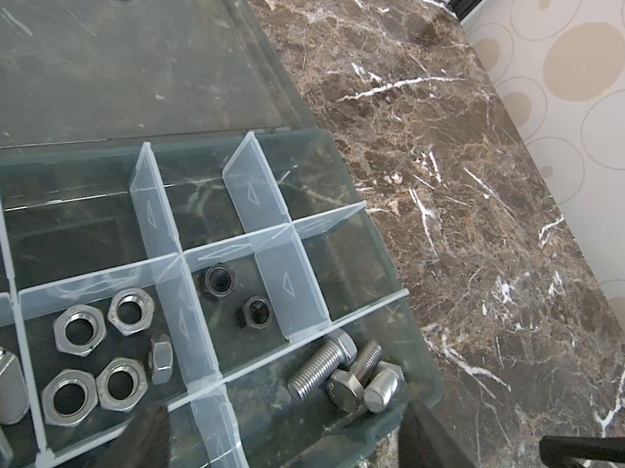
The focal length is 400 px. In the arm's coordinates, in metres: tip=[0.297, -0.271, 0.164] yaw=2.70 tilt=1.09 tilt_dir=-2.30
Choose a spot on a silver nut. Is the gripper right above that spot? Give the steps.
Silver nut: pixel (124, 365)
Going straight down, the gripper lands at: (138, 449)
Offset right in the picture ≈ -0.017 m
Offset up in the picture ≈ 0.035 m
Picture right, in the arm's axes = (cos(yaw), sin(yaw)) = (cos(2.70), sin(2.70)) = (-0.904, 0.427)
Picture up, in the arm's axes = (-sin(yaw), cos(yaw)) = (-0.427, -0.904)
Move = offset right × picture right + offset up × picture up = -0.017 × (-0.904, 0.427) + 0.035 × (-0.427, -0.904) = (0.000, -0.039) m
Goal = tip + move = (0.297, -0.271) + (0.000, -0.039) = (0.297, -0.310) m
Distance to move = √(0.000² + (-0.039)²) = 0.039 m
Lined up (within 0.02 m)? 0.039 ≥ 0.02, so no
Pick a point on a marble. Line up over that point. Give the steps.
Marble: pixel (540, 368)
Going straight down, the gripper lands at: (138, 449)
Offset right in the picture ≈ 0.374 m
Offset up in the picture ≈ 0.066 m
Picture right, in the arm's axes = (cos(yaw), sin(yaw)) = (cos(2.70), sin(2.70)) = (-0.904, 0.427)
Picture up, in the arm's axes = (-sin(yaw), cos(yaw)) = (-0.427, -0.904)
Move = offset right × picture right + offset up × picture up = 0.374 × (-0.904, 0.427) + 0.066 × (-0.427, -0.904) = (-0.366, 0.100) m
Goal = tip + move = (0.297, -0.271) + (-0.366, 0.100) = (-0.069, -0.171) m
Distance to move = √((-0.366)² + 0.100²) = 0.379 m
Lined up already (within 0.02 m)? 0.379 ≥ 0.02, so no
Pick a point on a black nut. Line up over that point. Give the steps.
Black nut: pixel (253, 314)
Going straight down, the gripper lands at: (138, 449)
Offset right in the picture ≈ 0.061 m
Offset up in the picture ≈ 0.074 m
Picture right, in the arm's axes = (cos(yaw), sin(yaw)) = (cos(2.70), sin(2.70)) = (-0.904, 0.427)
Picture up, in the arm's axes = (-sin(yaw), cos(yaw)) = (-0.427, -0.904)
Move = offset right × picture right + offset up × picture up = 0.061 × (-0.904, 0.427) + 0.074 × (-0.427, -0.904) = (-0.087, -0.041) m
Goal = tip + move = (0.297, -0.271) + (-0.087, -0.041) = (0.210, -0.312) m
Distance to move = √((-0.087)² + (-0.041)²) = 0.096 m
Lined up already (within 0.02 m)? 0.096 ≥ 0.02, so no
